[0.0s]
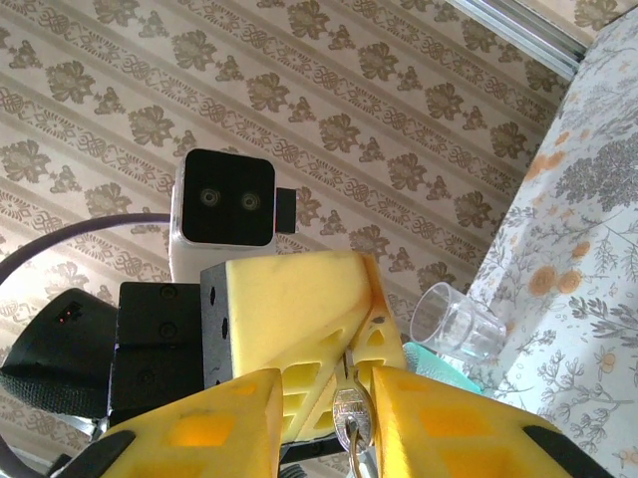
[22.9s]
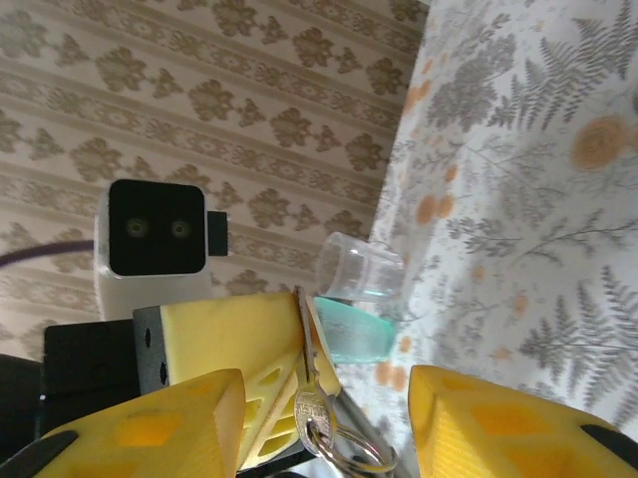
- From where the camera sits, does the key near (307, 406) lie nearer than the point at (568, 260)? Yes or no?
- Yes
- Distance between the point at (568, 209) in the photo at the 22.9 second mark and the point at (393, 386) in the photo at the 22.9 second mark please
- 270mm
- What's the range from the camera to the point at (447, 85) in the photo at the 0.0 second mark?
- 680mm
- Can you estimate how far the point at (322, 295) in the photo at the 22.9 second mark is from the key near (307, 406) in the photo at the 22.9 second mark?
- 387mm
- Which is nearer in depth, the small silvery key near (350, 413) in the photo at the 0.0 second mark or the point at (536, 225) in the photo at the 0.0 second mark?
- The small silvery key near (350, 413) in the photo at the 0.0 second mark
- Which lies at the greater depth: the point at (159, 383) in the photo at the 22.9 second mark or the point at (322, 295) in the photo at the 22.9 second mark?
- The point at (322, 295) in the photo at the 22.9 second mark
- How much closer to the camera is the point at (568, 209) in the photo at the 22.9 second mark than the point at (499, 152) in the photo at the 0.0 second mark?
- 406mm
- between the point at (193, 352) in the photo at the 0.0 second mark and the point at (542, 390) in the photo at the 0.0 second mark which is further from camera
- The point at (542, 390) in the photo at the 0.0 second mark
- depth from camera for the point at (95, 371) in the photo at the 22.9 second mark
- 133mm
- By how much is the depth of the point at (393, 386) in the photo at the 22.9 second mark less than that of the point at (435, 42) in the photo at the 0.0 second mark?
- 229mm
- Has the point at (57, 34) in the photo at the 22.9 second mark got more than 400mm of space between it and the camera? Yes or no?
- Yes
